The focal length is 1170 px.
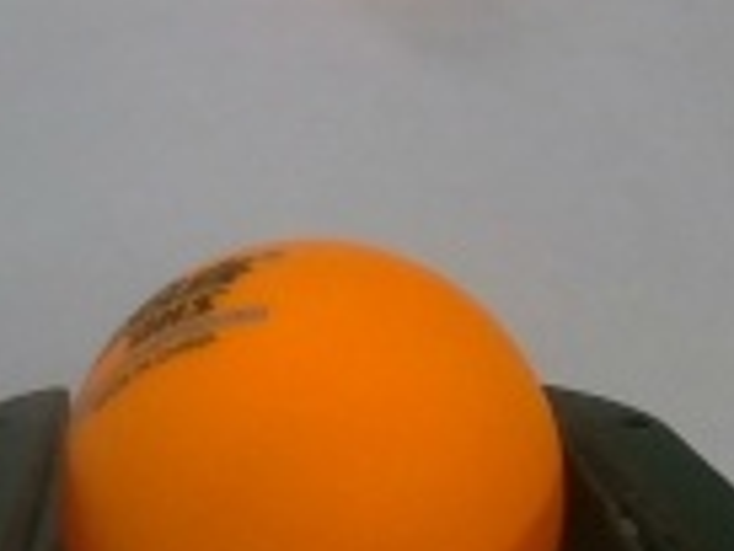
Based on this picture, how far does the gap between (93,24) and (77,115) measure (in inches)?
0.97

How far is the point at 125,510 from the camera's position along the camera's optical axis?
7.8 cm

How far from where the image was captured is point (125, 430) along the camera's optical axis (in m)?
0.078

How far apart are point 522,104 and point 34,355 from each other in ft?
0.399

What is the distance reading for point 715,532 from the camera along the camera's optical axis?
78 mm

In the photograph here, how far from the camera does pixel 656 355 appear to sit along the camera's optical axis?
0.226m

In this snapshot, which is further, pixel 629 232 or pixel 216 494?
pixel 629 232

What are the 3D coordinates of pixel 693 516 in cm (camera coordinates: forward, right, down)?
(8.0, 2.1, 1.6)

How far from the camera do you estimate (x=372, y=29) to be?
0.839ft

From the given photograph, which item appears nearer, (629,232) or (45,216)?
(45,216)

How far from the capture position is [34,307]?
188 millimetres

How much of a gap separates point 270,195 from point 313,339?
14.9 centimetres

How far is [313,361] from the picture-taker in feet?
0.233

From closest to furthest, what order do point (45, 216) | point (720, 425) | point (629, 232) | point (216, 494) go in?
point (216, 494) → point (45, 216) → point (720, 425) → point (629, 232)

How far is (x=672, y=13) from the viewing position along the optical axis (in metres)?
0.291

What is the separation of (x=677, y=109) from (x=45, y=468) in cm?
21.0

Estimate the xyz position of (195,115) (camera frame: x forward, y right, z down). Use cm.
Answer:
(22.5, -3.3, -3.0)

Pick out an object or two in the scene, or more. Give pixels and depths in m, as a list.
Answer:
- orange ping-pong ball [313,489]: 0.068 m
